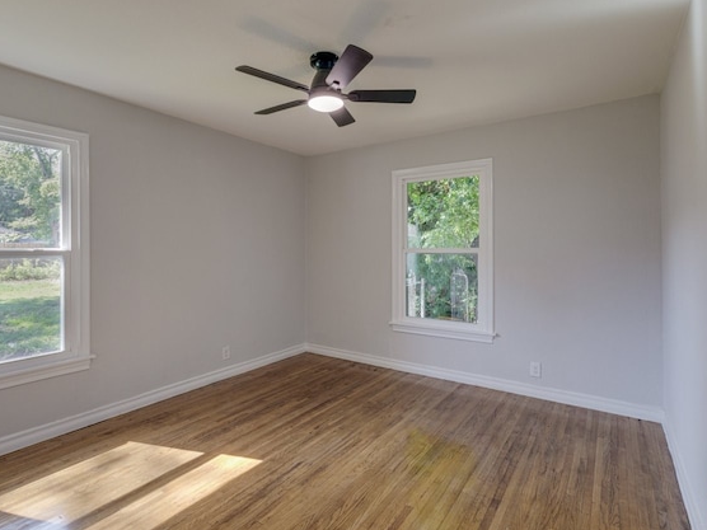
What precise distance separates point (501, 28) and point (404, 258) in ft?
8.51

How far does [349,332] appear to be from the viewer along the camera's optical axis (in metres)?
4.89

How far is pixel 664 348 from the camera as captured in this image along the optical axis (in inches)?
118

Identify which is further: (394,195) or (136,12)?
(394,195)

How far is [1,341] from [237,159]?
8.36 feet

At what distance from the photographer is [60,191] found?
9.68ft

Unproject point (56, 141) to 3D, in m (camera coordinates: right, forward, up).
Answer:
(-2.17, 2.90, 0.90)

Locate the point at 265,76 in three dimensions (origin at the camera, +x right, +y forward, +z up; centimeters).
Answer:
(-49, 222, 105)

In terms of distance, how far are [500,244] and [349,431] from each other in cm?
221

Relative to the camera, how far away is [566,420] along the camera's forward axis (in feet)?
10.4

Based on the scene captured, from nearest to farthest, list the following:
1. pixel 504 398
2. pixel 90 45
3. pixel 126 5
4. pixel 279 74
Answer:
pixel 126 5, pixel 90 45, pixel 279 74, pixel 504 398

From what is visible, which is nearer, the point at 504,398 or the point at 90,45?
the point at 90,45

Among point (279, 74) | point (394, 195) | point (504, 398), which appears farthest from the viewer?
point (394, 195)

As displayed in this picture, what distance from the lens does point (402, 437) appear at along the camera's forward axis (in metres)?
2.90

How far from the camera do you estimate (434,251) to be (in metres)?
4.28

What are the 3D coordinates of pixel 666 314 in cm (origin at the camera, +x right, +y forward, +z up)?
(229, 289, -36)

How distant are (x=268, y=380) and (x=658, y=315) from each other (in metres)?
3.51

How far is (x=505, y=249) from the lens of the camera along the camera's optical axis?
149 inches

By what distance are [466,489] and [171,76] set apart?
3316mm

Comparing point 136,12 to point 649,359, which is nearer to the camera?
point 136,12

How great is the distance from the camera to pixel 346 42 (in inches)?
93.1

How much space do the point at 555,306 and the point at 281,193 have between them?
3222 mm

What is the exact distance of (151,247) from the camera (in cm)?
349
